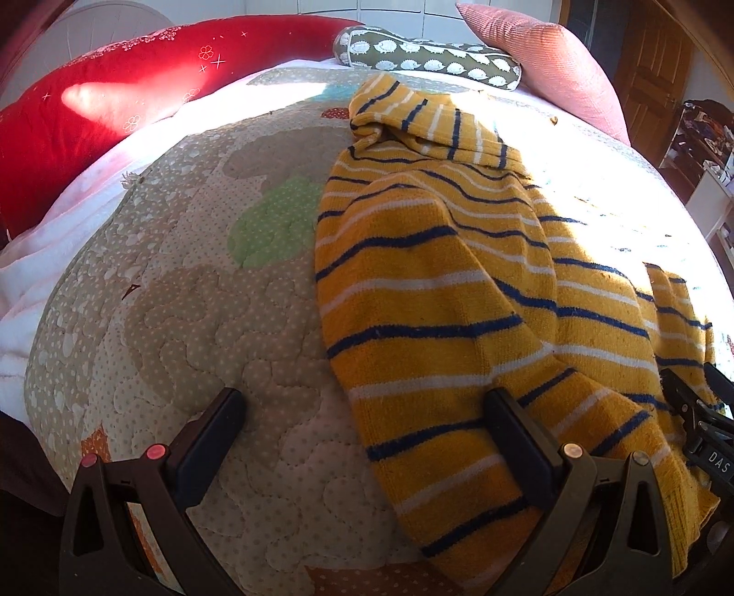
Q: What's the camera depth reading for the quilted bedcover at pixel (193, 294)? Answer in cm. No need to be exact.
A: 13 centimeters from the camera.
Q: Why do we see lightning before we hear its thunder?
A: Light travels much faster than sound, so the flash reaches us first.
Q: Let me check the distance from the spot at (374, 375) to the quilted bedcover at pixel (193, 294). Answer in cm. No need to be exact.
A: 10 centimeters
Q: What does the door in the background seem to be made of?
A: The door seems to be made of brown wood.
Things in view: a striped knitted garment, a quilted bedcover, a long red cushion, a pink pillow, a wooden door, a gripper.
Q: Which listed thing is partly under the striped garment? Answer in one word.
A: Bedcover
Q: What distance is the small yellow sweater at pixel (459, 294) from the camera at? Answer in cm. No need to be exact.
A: About 10 centimeters.
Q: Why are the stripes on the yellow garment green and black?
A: They aren't green and black; the stripes on the yellow garment are dark blue and pale grey or white.
